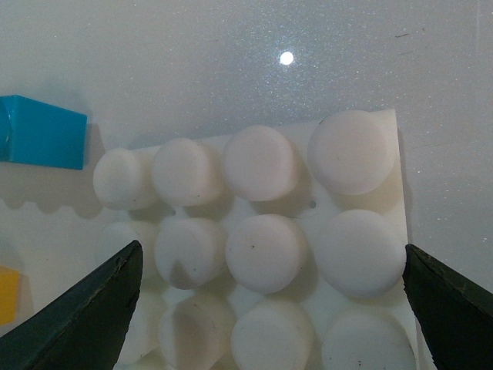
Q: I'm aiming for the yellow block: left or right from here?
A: left
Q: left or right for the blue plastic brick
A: left
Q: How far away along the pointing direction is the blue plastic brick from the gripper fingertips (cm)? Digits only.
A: 7.1
